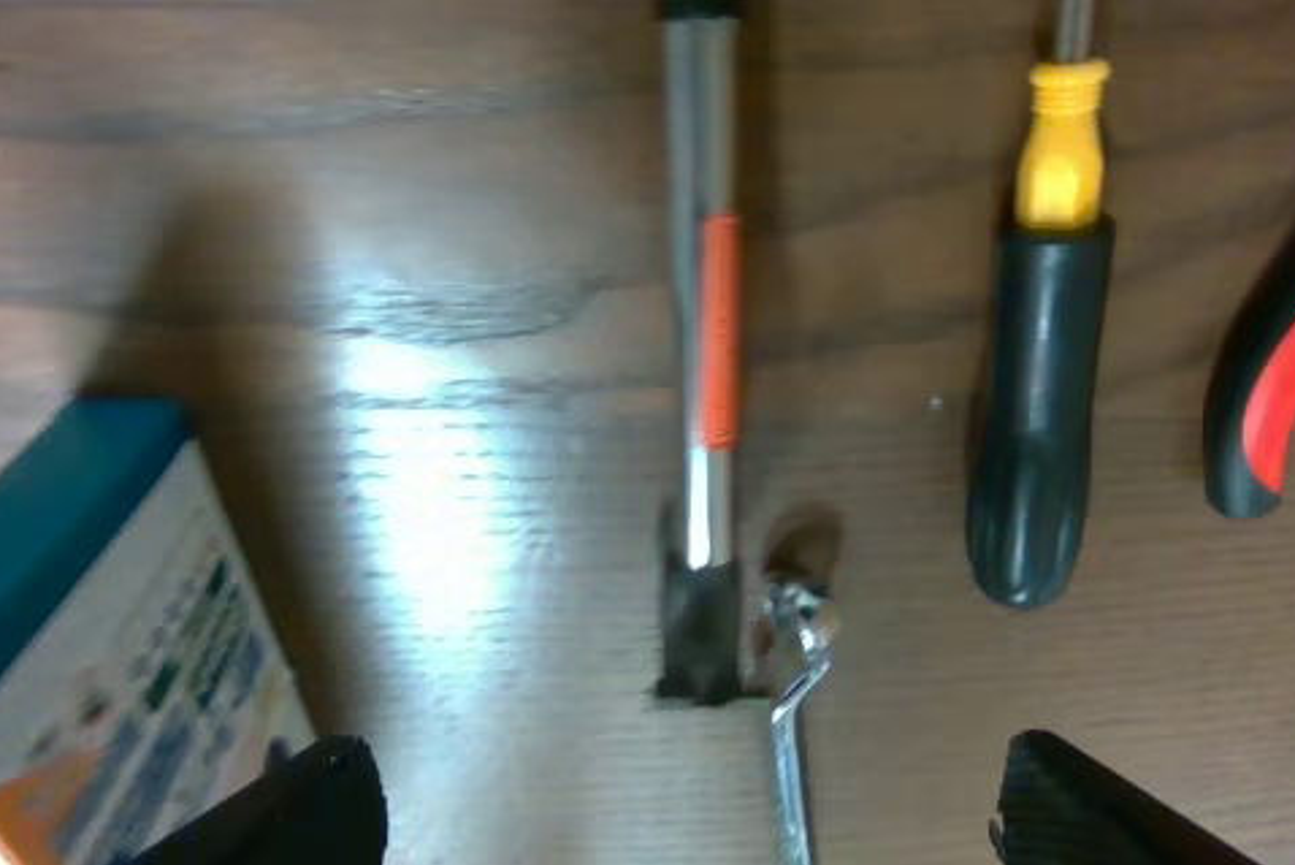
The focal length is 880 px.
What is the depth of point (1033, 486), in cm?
15.5
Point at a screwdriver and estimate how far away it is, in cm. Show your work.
Location: (1057, 237)
Edges: (999, 296), (1104, 308)
Apparent size = √((1104 - 999)² + (308 - 296)²) = 106 px
Actual size ≈ 1.7 cm
Distance = focal length · actual size / apparent size = 880 · 1.7 / 106 = 14.1 cm
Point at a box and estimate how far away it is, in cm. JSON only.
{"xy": [60, 692], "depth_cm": 11.9}
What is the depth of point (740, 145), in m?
0.139
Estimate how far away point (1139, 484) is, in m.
0.179
